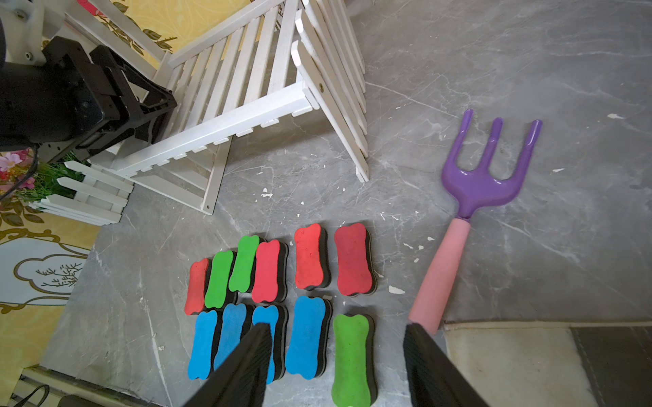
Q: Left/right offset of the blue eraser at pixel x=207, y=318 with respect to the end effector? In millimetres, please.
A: Left by 166 mm
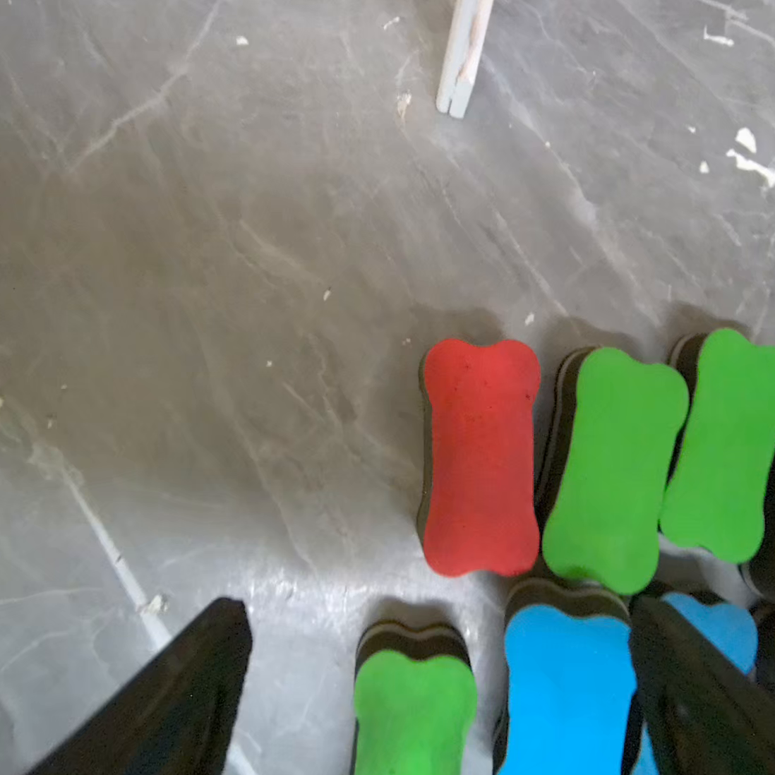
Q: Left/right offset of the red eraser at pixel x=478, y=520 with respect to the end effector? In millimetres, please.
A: Right by 15 mm
